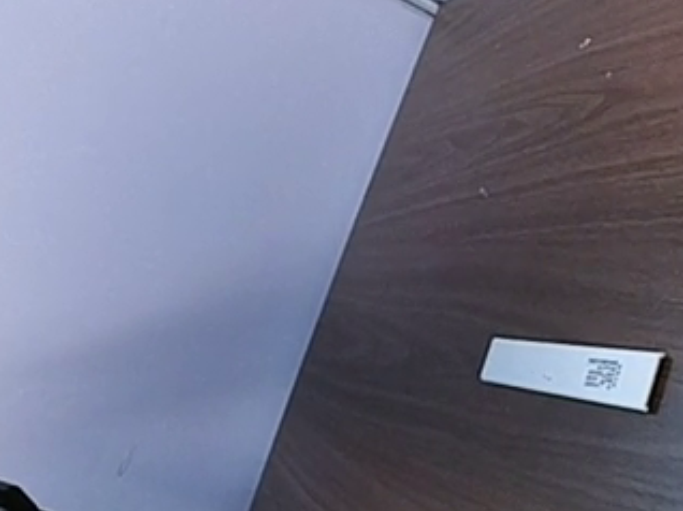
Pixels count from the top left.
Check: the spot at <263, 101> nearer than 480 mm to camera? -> No.
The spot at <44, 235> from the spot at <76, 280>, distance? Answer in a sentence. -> The Euclidean distance from the spot at <44, 235> to the spot at <76, 280> measures 63 mm.
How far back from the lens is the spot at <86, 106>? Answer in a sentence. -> The camera is separated from the spot at <86, 106> by 788 mm.
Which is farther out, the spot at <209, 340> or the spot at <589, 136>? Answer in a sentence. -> Of the spot at <209, 340> and the spot at <589, 136>, the one farther from the camera is the spot at <209, 340>.
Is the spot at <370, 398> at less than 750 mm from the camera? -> Yes.
